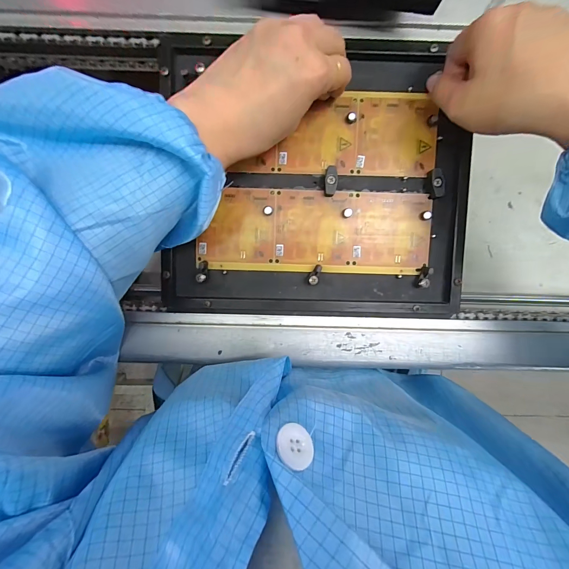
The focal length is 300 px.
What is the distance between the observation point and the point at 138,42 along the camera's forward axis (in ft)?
0.869

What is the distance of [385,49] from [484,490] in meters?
0.319

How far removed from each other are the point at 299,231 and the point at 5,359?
217mm

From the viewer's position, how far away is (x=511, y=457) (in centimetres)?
20.5

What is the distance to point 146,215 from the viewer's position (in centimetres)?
18.4

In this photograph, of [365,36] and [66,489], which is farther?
[365,36]

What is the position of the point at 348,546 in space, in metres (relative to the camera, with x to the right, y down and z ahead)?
(0.023, 0.093, 0.108)

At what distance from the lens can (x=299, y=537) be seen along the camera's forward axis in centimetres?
11.1

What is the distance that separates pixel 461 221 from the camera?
271mm

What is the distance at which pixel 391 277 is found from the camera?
284 mm

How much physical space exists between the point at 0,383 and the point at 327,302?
0.228 m

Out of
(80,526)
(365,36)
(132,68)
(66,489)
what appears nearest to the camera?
(80,526)

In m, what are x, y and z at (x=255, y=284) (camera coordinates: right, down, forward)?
(-0.026, 0.000, 0.282)

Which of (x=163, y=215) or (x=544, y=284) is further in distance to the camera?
(x=544, y=284)

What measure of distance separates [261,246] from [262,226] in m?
0.019

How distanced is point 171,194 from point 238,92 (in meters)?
0.076

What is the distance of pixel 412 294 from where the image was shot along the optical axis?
28.4 cm

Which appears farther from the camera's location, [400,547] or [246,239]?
[246,239]

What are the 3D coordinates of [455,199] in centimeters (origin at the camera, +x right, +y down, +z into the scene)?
(15.3, -7.6, 27.2)

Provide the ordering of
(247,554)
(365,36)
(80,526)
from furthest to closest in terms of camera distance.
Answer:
1. (365,36)
2. (80,526)
3. (247,554)

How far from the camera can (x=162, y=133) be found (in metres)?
0.160

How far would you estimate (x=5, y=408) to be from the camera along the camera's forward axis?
142mm

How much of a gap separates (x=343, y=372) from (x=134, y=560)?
201mm
